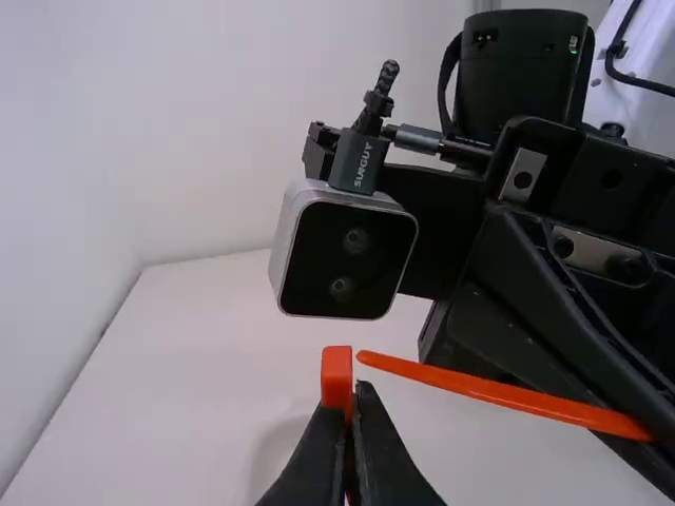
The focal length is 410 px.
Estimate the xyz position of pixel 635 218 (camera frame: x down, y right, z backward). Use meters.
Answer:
(-0.012, 0.094, -0.132)

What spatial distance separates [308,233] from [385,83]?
0.051m

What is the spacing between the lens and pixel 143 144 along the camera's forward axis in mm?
828

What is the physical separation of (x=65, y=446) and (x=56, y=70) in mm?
636

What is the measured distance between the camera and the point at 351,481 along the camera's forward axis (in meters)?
0.081

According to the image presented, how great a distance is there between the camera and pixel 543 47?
7.11 inches

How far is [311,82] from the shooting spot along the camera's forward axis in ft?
2.718

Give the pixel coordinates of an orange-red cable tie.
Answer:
[338, 374]

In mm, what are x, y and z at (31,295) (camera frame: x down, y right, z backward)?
(54, -437, -565)

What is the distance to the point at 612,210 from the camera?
13.4cm

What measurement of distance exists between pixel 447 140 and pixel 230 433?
442 millimetres

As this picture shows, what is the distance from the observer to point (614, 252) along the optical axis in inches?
4.83

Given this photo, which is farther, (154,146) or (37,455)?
(154,146)

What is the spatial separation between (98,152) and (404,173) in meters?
0.872

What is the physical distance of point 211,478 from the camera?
43.3 centimetres

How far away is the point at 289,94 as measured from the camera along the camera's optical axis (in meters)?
0.832

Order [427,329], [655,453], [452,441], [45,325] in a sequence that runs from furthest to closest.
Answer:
[45,325] → [452,441] → [427,329] → [655,453]

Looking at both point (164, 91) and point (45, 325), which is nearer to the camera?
point (45, 325)
